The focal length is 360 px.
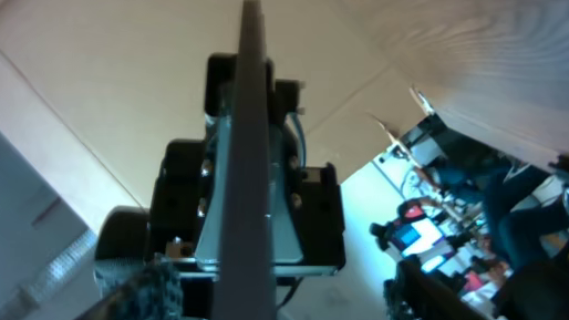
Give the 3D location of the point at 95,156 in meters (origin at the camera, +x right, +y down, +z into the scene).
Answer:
(-0.452, -0.009, 0.864)

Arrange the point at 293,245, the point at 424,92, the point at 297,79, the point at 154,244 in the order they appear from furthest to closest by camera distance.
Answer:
1. the point at 297,79
2. the point at 424,92
3. the point at 154,244
4. the point at 293,245

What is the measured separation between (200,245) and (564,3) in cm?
27.6

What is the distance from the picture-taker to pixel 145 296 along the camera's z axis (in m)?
0.074

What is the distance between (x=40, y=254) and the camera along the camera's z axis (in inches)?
111.03

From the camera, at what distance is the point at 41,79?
2.755 ft

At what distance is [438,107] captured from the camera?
667mm

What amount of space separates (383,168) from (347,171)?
10.007 feet

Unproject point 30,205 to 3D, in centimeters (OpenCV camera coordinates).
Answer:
(-195.1, 34.7, 278.6)

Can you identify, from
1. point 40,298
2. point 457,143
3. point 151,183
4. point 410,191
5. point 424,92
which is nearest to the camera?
point 424,92

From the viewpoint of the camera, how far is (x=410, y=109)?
81.2 cm

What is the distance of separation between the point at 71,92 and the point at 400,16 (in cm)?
75.0

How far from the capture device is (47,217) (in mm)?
2798

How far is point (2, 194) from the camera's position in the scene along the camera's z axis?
2.771m

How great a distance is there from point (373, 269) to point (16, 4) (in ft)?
10.983

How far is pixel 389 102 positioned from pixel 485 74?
407 millimetres

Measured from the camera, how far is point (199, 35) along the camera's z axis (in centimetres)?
79.7

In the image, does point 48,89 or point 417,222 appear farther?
point 417,222

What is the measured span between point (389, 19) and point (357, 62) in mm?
251

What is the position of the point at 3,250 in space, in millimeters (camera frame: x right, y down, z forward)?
(-2155, 696, 2802)

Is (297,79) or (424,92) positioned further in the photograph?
(297,79)

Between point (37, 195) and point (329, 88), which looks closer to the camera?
point (329, 88)

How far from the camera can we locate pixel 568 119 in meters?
0.326
